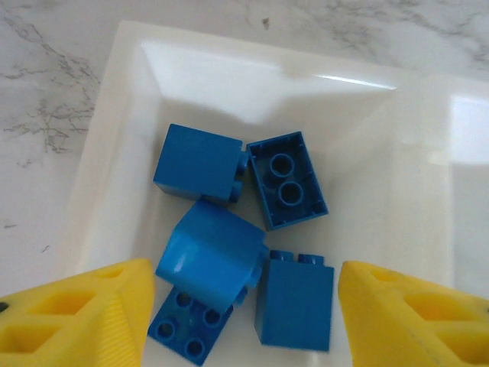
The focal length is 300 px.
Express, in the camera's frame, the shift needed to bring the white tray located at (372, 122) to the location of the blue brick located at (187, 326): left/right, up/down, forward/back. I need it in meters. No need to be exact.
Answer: left: 0.08, down: 0.10, forward: 0.01
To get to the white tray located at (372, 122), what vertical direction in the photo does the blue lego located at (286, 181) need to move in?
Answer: up
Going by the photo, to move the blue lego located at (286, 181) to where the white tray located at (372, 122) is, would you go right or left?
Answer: right
